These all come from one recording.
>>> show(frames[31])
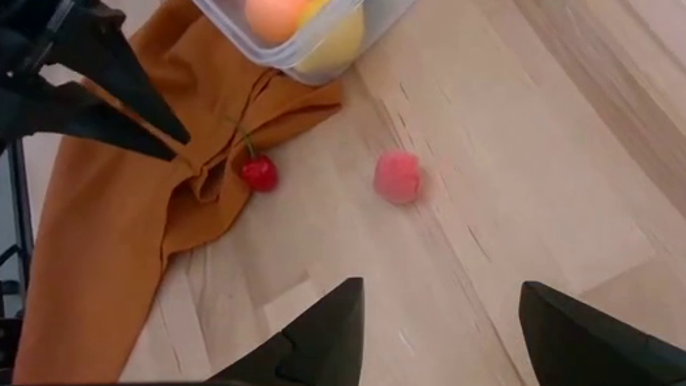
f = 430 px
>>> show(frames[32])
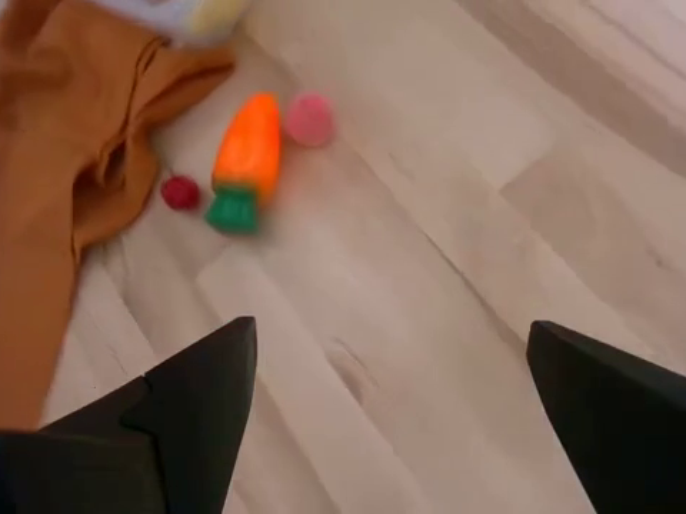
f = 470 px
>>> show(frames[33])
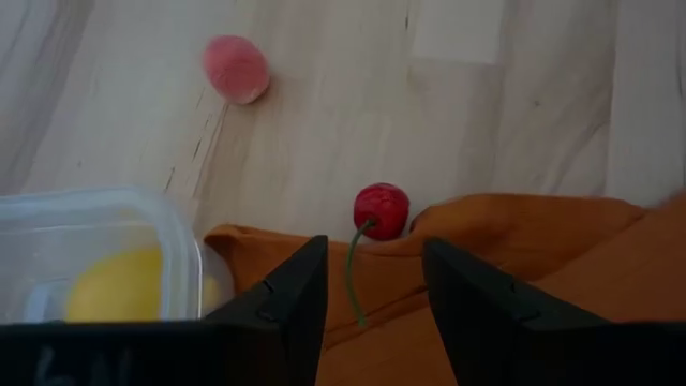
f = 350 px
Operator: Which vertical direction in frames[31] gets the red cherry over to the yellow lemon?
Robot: up
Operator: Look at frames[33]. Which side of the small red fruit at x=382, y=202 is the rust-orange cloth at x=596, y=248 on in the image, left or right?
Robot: right
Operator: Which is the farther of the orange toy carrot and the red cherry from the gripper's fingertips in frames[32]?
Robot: the red cherry
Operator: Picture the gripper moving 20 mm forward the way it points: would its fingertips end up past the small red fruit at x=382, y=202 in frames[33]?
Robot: no
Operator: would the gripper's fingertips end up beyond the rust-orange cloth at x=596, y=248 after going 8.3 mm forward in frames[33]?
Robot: no
